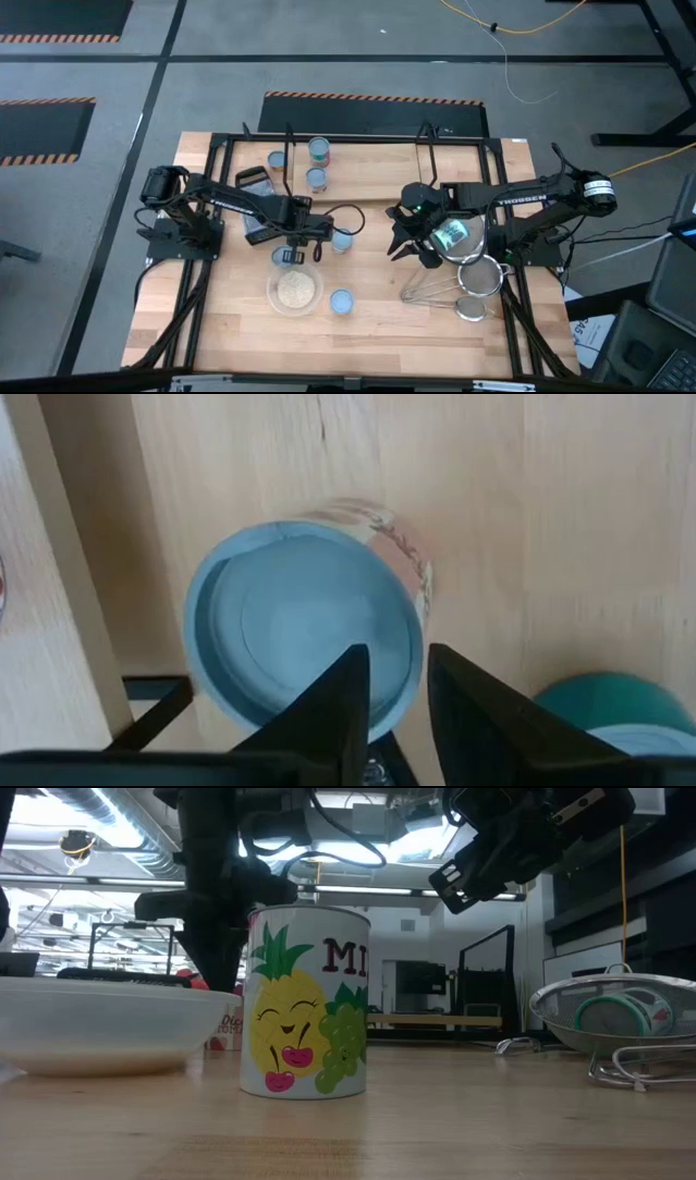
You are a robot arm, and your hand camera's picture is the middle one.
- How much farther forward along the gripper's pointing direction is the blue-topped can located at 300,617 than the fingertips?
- 0.011 m or so.
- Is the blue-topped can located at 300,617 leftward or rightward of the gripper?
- Left, judging by the image.
